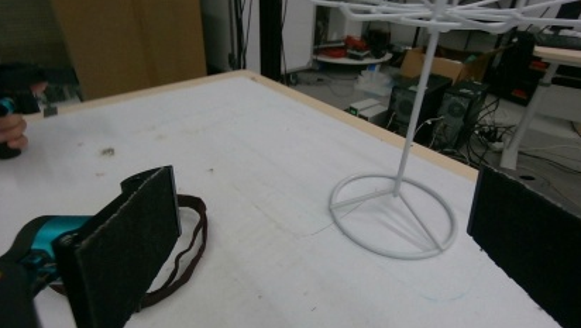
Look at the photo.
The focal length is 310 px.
1. Which is farther away in this picture, the surface at 361,35 or the surface at 148,30?
the surface at 361,35
2. Tell me the distance from the camera to the surface at 224,11. (Unit: m)
2.06 meters
3. how far is it the surface at 422,245 to the surface at 436,85
(Unit: m)
1.60 meters
4. How far away from the viewer does the surface at 422,245 sit? (Unit: m)
0.30 meters
5. Which object lies further away from the lens, the surface at 436,85 or the surface at 367,68?
the surface at 367,68
